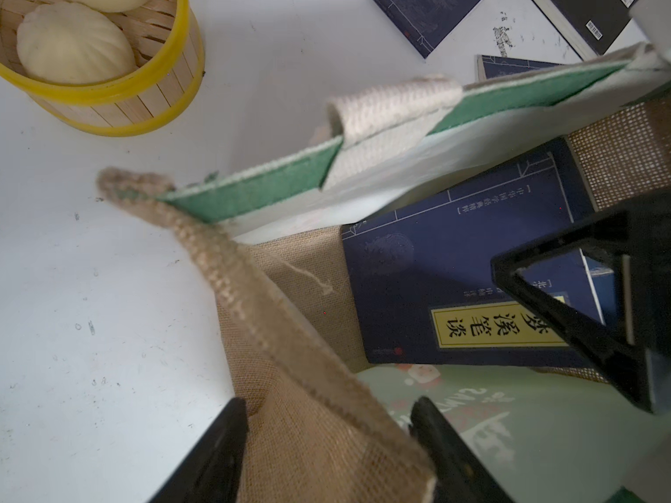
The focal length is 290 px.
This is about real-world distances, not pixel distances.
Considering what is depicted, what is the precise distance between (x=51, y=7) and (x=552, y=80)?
1.087 feet

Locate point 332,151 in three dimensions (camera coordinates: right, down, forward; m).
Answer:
(-0.001, -0.025, 0.078)

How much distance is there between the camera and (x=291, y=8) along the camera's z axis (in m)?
0.33

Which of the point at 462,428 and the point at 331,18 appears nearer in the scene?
the point at 462,428

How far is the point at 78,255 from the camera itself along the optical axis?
0.862 ft

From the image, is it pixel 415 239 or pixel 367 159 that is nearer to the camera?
pixel 367 159

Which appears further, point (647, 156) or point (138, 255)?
point (138, 255)

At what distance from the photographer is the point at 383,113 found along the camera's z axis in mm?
75

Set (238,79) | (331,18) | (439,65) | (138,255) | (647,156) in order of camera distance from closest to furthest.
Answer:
1. (647,156)
2. (138,255)
3. (238,79)
4. (331,18)
5. (439,65)

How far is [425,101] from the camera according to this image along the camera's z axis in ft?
0.26

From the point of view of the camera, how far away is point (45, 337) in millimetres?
253

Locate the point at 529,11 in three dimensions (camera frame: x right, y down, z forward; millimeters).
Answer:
(264, -306, 401)

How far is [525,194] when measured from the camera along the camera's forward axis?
7.26 inches

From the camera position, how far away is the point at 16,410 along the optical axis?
0.24 meters

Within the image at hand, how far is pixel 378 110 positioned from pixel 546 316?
4.84 inches

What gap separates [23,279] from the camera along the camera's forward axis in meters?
0.25

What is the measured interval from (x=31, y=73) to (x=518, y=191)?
35.7cm

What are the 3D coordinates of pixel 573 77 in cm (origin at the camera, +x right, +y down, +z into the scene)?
(8.2, -5.6, 10.2)

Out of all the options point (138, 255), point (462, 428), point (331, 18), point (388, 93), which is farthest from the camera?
point (331, 18)

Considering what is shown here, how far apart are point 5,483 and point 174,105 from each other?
0.33 m

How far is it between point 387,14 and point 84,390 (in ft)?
1.59

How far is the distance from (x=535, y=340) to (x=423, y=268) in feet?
0.28

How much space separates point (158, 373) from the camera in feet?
0.89
